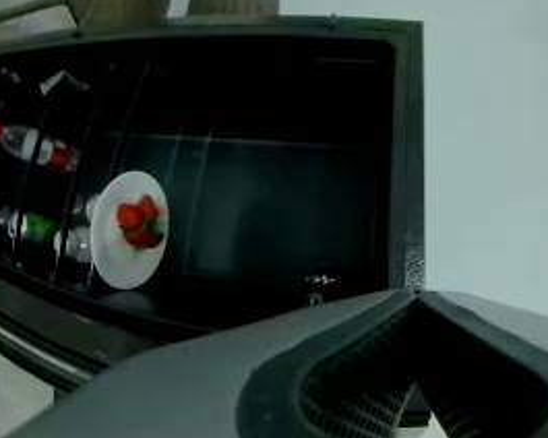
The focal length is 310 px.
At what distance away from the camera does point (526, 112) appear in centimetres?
73.8

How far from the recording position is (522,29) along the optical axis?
0.731 meters

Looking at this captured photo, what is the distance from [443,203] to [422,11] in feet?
2.220

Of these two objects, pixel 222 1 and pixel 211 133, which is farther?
pixel 222 1

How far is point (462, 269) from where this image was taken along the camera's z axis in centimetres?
74.8

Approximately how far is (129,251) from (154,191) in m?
0.089

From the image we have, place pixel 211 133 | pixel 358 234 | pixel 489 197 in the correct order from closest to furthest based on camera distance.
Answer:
pixel 358 234 → pixel 211 133 → pixel 489 197

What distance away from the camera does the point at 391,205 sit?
273 millimetres

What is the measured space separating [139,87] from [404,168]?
37.5cm

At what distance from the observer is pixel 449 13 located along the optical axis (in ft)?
2.577

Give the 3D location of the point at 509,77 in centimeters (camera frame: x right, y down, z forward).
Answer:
(77.4, -46.9, 77.1)

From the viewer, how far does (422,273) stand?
258 mm

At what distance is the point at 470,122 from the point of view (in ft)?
2.631

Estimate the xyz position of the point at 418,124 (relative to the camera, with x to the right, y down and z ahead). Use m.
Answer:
(0.138, -0.091, 0.274)

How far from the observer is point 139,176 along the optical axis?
465mm

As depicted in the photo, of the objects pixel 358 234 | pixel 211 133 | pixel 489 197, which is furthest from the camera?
pixel 489 197

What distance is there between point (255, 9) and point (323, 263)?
73.2cm

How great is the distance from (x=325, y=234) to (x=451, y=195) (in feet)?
1.518

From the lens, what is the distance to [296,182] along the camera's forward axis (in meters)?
0.605

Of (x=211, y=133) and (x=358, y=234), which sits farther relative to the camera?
(x=211, y=133)

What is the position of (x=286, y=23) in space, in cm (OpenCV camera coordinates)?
(0.0, -22.7, 33.5)

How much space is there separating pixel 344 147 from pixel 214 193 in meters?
0.266
